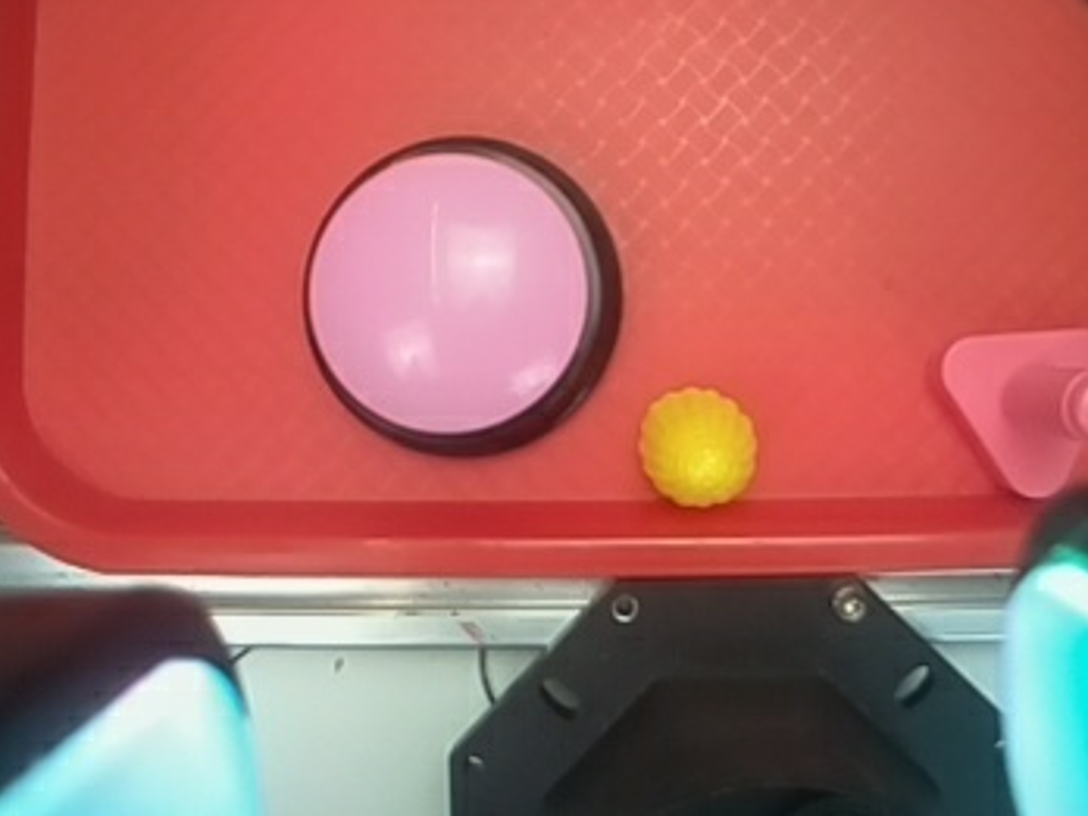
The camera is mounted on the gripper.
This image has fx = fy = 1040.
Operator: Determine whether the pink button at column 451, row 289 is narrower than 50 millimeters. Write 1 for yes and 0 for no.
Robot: 0
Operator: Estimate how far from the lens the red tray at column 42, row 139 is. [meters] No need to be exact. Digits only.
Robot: 0.29
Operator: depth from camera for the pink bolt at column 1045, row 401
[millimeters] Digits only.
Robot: 271
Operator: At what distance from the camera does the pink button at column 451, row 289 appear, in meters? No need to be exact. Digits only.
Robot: 0.25
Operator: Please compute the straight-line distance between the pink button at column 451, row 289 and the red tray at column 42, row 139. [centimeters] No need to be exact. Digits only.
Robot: 14
